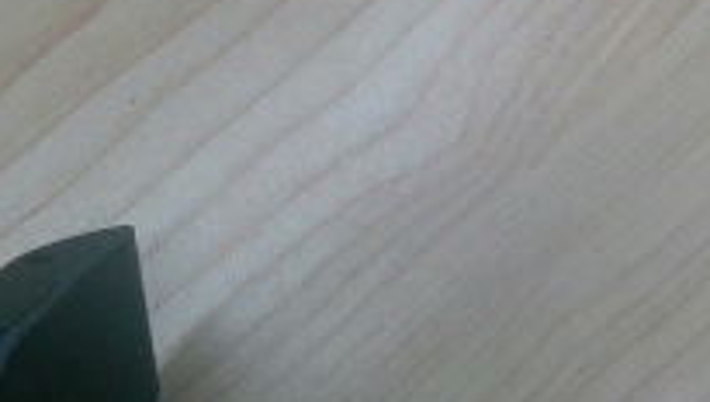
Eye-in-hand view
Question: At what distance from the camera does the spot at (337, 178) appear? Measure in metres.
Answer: 0.131

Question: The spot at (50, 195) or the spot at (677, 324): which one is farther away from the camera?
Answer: spot at (50, 195)

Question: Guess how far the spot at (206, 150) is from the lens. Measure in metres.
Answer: 0.136

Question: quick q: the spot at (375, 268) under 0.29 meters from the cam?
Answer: yes

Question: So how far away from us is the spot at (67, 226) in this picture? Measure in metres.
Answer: 0.133

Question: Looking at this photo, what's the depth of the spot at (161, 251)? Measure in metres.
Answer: 0.129

